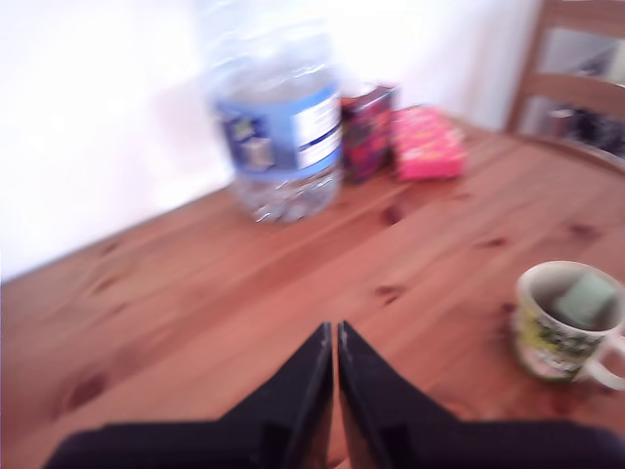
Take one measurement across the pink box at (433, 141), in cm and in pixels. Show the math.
True size ≈ 9.9 cm
Endpoints: (393, 144), (460, 140)
Apparent size = √((460 − 393)² + (144 − 140)²) = 67 px
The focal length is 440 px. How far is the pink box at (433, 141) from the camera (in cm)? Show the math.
Distance from the camera = focal length × true size / apparent size = 440 × 9.9 / 67 = 65.0 cm
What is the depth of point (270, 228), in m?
0.59
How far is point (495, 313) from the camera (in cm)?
46.0
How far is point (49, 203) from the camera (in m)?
0.53
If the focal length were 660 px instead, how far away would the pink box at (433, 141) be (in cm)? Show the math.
Distance from the camera = focal length × true size / apparent size = 660 × 9.9 / 67 = 97.5 cm
